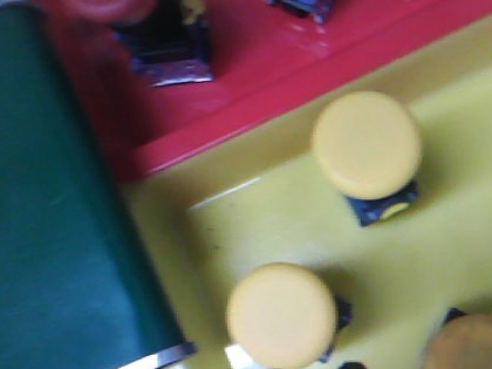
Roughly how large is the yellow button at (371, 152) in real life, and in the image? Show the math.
True size ≈ 3.9 cm
Edges: (343, 96), (392, 193)
Apparent size = √((392 - 343)² + (193 - 96)²) = 109 px
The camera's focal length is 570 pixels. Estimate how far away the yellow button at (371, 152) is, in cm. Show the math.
Distance = focal length · true size / apparent size = 570 · 3.9 / 109 = 20.4 cm
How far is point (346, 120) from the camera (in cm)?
20.4
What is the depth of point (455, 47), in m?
0.257
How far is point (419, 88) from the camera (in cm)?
27.2
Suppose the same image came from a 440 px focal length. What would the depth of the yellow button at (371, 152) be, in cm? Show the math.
Distance = focal length · true size / apparent size = 440 · 3.9 / 109 = 15.7 cm
